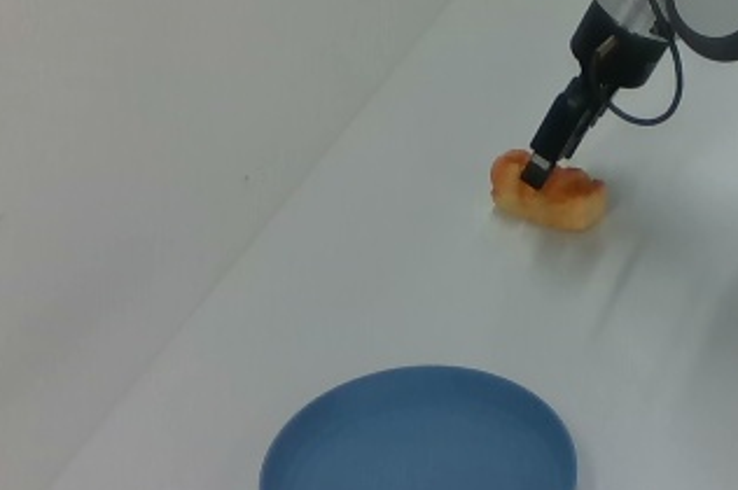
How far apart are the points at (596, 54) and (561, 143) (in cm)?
7.9
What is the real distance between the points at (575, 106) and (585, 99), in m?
0.025
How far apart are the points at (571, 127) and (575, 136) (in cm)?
3.7
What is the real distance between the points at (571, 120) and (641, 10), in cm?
10.7
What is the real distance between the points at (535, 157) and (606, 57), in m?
0.111
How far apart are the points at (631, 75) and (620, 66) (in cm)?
1.4
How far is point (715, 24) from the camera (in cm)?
100.9
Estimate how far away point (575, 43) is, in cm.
119.7
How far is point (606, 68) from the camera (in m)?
1.181
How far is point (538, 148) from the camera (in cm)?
120.7
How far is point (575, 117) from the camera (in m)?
1.177
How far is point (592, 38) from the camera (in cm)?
117.9
